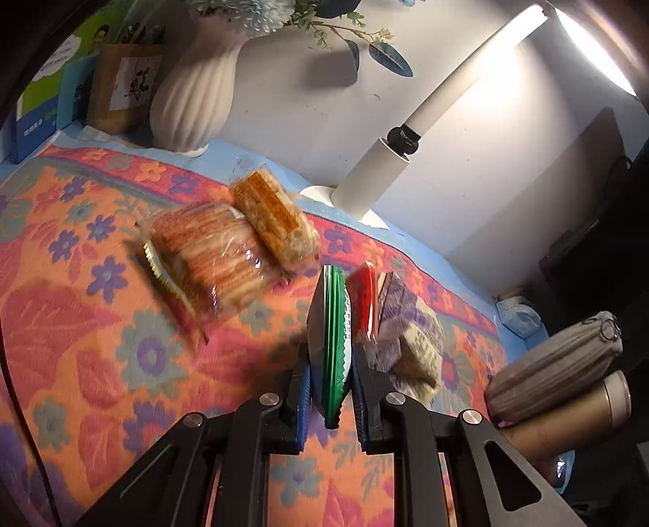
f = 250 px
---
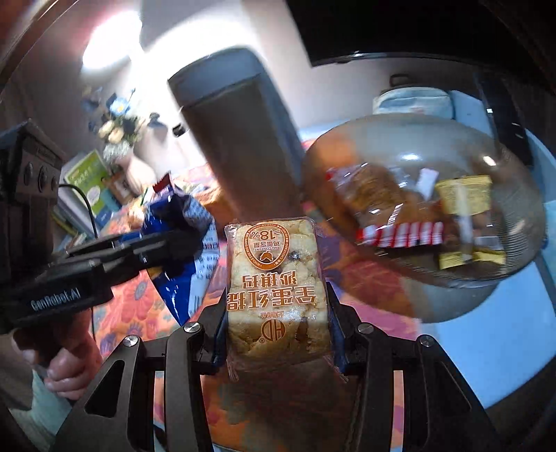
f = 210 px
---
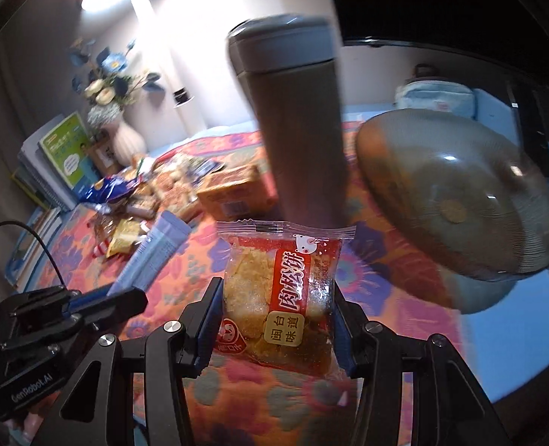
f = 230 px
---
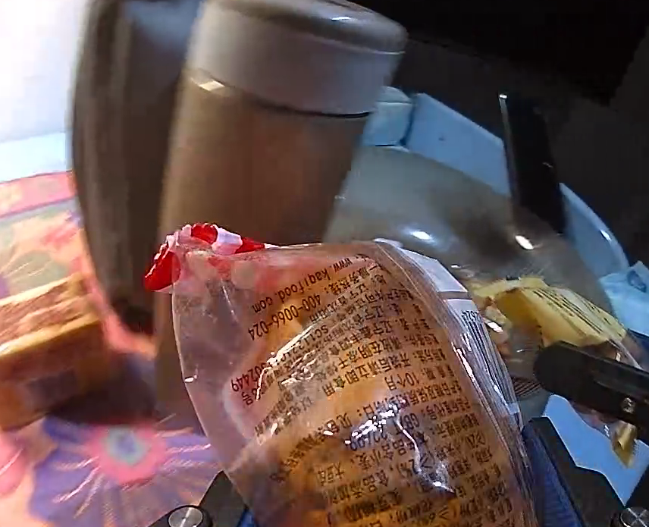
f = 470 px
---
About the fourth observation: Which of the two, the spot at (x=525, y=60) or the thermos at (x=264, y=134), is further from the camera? The spot at (x=525, y=60) is the farther one.
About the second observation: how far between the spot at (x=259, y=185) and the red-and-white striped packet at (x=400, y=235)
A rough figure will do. About 5 inches.
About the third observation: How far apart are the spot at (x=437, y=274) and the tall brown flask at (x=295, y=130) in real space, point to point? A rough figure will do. That's roughly 7 inches.
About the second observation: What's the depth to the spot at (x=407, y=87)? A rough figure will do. I'd estimate 12 inches.
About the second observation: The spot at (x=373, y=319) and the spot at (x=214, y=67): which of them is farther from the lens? the spot at (x=373, y=319)
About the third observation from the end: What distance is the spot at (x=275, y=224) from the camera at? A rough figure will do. Its depth is about 4 inches.
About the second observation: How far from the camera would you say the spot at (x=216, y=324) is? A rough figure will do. Around 3 inches.
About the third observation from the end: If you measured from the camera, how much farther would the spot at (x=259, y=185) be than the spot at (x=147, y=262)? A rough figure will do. I'd say 3 inches.
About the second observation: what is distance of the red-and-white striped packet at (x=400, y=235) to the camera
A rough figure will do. Maybe 6 inches.
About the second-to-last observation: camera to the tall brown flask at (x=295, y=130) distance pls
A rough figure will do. Roughly 6 inches from the viewpoint.
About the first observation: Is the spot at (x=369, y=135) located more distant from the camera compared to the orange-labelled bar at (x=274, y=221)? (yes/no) Yes.
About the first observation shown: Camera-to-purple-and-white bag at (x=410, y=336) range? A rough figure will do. The camera is 6 inches from the purple-and-white bag at (x=410, y=336).
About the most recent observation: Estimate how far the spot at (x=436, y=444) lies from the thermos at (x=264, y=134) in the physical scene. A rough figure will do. I'd say 4 inches.
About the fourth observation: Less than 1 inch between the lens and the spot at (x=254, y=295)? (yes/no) No.
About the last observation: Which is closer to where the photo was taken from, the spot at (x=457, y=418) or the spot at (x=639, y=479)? It looks like the spot at (x=457, y=418) is nearer.
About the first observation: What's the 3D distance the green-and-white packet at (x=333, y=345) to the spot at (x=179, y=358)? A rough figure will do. About 4 inches apart.
